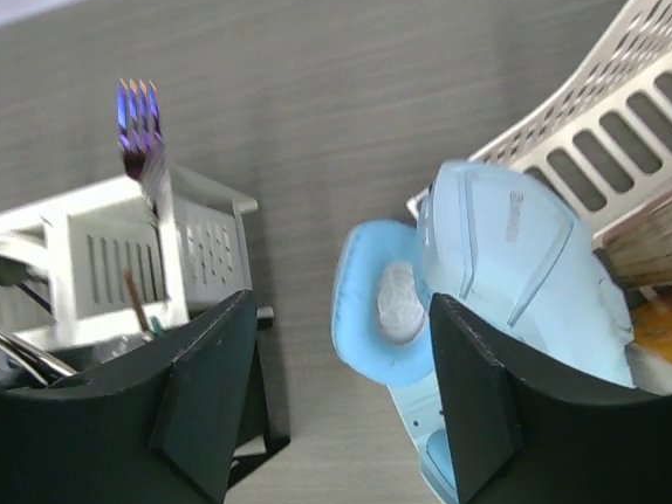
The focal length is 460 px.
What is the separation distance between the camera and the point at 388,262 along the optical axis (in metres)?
0.312

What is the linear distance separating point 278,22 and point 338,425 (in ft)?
1.234

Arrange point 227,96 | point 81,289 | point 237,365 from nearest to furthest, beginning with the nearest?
point 237,365, point 81,289, point 227,96

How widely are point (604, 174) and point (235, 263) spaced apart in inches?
11.95

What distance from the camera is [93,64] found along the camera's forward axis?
19.83 inches

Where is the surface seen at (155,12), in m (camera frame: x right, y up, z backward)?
(-0.193, 0.256, -0.487)

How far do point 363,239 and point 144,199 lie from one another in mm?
144

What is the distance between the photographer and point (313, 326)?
1.310 ft

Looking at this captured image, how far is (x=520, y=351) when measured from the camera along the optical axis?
93 mm

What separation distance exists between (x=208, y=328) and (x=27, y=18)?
2.035ft

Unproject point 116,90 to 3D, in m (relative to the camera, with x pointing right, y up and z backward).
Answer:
(-0.234, 0.173, -0.490)

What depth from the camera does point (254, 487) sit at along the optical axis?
0.400 metres

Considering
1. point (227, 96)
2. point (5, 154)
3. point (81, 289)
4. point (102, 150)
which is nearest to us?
point (81, 289)

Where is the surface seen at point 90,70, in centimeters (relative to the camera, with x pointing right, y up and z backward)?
(-26.9, 19.9, -50.4)

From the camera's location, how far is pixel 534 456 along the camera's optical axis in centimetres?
6.5

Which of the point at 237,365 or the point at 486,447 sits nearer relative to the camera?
the point at 486,447

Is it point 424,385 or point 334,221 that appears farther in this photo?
point 334,221

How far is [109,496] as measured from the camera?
6.6 cm

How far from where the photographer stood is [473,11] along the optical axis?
38.6 cm

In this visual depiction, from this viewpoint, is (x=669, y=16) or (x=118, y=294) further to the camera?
(x=118, y=294)

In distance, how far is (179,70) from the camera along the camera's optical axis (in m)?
0.469

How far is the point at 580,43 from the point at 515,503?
0.389 metres

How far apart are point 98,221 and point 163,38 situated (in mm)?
246
